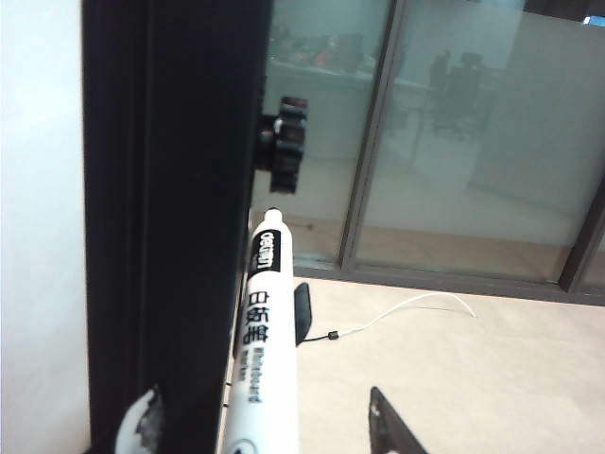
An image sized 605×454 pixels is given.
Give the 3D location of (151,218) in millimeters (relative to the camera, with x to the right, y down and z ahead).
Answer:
(-32, -2, 88)

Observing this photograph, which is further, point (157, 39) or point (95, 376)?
point (95, 376)

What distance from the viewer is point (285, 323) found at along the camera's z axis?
107mm

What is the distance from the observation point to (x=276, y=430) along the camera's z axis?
3.10 inches

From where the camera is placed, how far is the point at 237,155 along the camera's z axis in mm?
86

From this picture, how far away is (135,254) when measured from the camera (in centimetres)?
9.2

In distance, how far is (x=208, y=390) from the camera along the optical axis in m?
0.107

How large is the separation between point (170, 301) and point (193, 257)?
0.039 ft

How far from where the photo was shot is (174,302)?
0.096 m

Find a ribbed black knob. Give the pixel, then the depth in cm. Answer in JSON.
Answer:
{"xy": [284, 143], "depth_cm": 9.0}

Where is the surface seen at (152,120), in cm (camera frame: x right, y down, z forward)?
(-2.9, -2.0, 8.1)

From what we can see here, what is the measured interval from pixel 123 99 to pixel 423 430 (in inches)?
45.91

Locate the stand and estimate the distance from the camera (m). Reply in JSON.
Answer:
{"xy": [175, 228], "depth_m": 0.090}

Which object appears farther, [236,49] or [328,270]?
[328,270]

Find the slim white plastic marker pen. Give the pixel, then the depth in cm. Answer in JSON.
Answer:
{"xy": [267, 331], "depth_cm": 10.1}

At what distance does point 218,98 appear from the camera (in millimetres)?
82

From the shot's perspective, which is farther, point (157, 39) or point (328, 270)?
point (328, 270)

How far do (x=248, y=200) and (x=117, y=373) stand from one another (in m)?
0.054

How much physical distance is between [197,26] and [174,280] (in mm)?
52

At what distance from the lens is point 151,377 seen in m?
0.103
